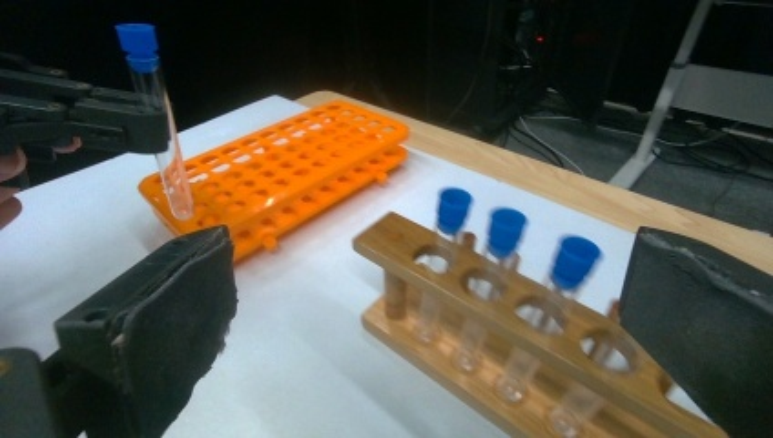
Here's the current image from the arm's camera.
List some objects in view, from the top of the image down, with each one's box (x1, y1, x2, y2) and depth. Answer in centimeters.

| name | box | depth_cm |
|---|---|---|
| orange plastic test tube rack | [139, 100, 408, 261] | 34.2 |
| wooden test tube rack | [354, 214, 726, 438] | 14.9 |

